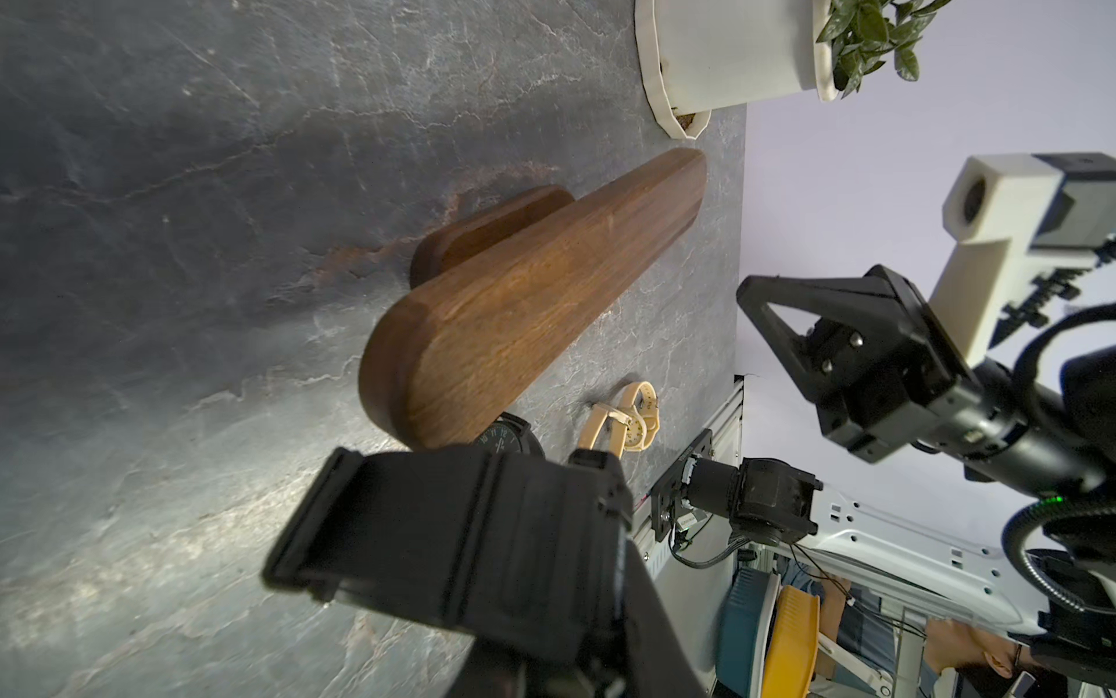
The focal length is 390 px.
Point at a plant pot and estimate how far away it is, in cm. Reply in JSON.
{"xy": [722, 52], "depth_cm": 31.9}
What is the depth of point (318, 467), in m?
0.168
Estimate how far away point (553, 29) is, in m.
0.259
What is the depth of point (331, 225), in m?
0.164
